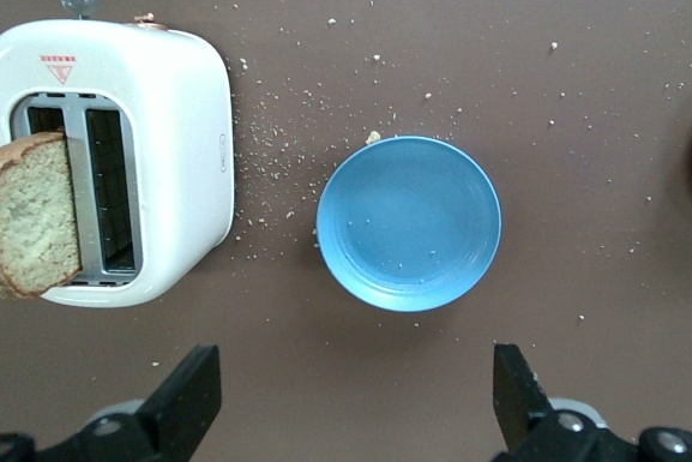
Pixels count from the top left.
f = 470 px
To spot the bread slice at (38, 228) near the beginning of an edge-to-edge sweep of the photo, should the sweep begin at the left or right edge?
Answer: left
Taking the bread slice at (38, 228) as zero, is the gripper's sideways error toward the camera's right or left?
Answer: right
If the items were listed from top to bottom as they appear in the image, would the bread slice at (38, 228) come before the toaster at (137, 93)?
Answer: no
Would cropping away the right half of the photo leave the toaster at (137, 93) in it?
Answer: yes
